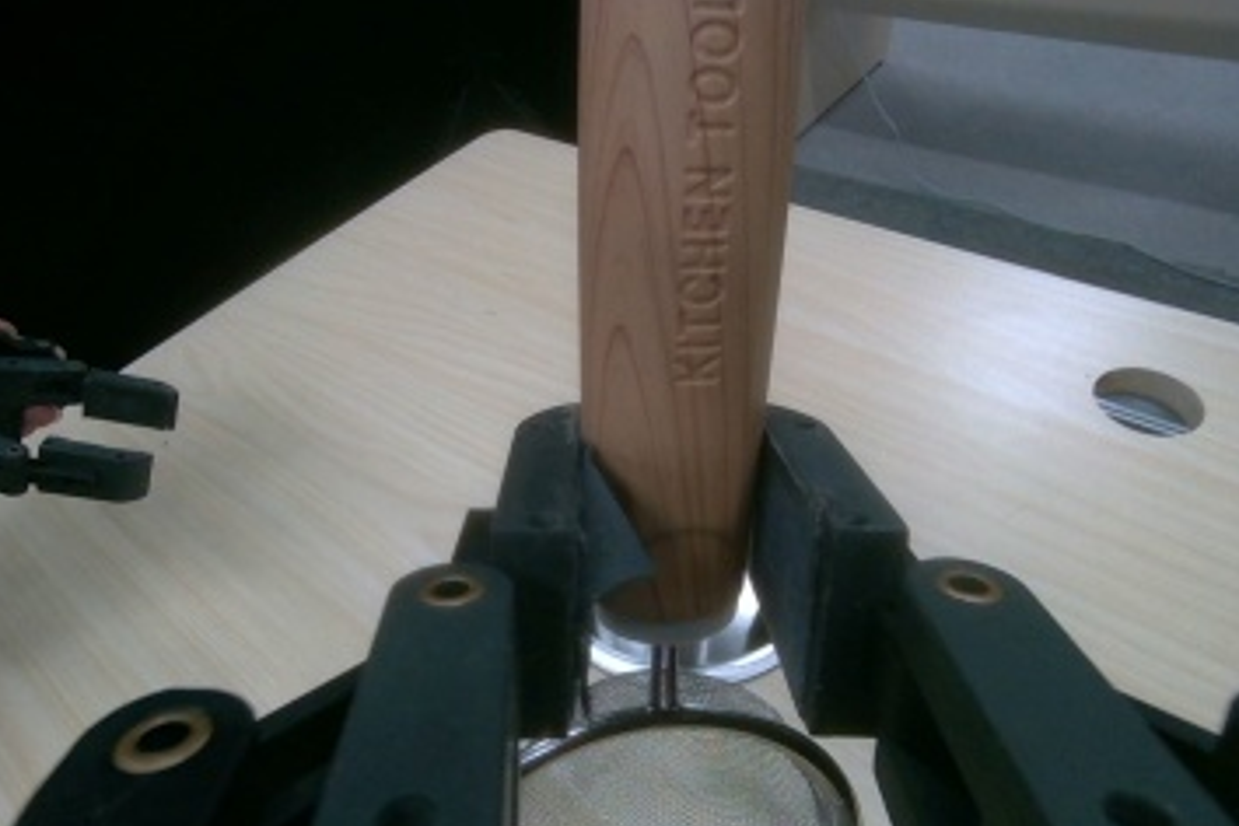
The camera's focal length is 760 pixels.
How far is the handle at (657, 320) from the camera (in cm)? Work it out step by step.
Actual span: about 2.2 cm
Opposite edges: (582, 320), (775, 320)
Span in the image = 775 - 582 = 193 px
Depth = focal length * actual span / span in the image = 760 * 2.2 / 193 = 8.7 cm
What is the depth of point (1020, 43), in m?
2.26
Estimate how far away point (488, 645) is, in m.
0.06
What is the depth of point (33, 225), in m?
0.98
